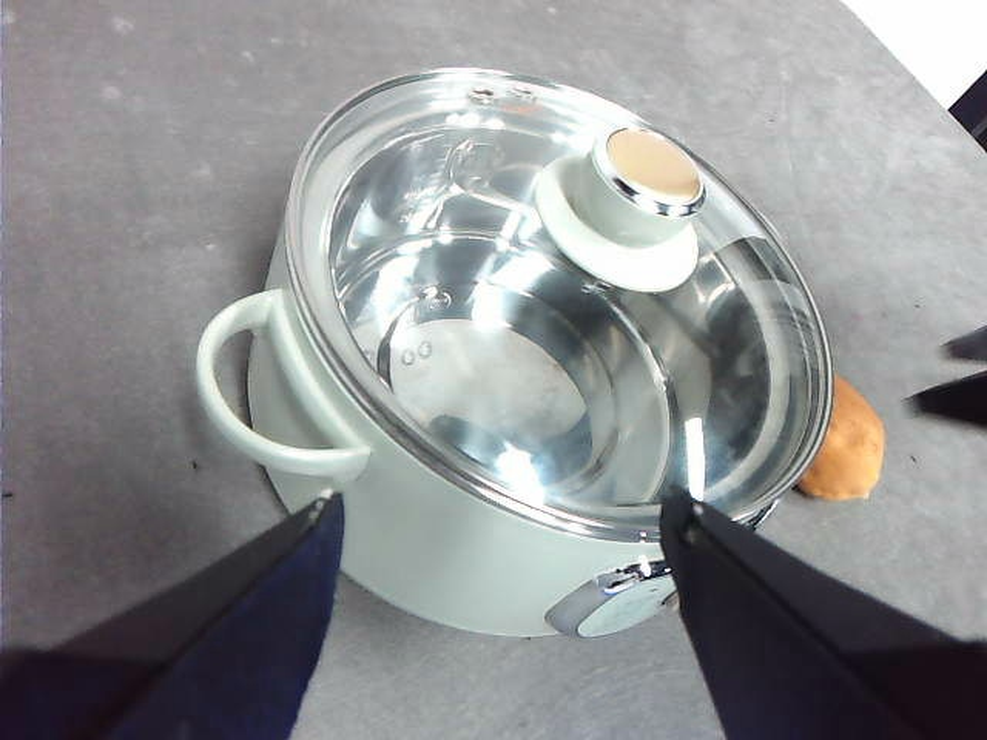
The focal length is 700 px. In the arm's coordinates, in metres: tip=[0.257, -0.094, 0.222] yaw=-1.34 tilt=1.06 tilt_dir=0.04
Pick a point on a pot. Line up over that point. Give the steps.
Pot: pixel (463, 526)
Spot straight below the gripper: below the picture
Error right in the picture ≈ 0.018 m
Error up in the picture ≈ 0.044 m
Picture right, in the arm's axes = (cos(yaw), sin(yaw)) = (cos(-1.34), sin(-1.34)) = (0.229, -0.973)
Picture up, in the arm's axes = (-sin(yaw), cos(yaw)) = (0.973, 0.229)
Move = error right * picture right + error up * picture up = 0.018 * (0.229, -0.973) + 0.044 * (0.973, 0.229) = (0.047, -0.007) m
New position = tip + move = (0.257, -0.094) + (0.047, -0.007) = (0.304, -0.101) m
Distance to move = sqrt(0.047^2 + (-0.007)^2) = 0.048 m
Lined up to begin with (within 0.02 m)? 0.048 >= 0.02, so no
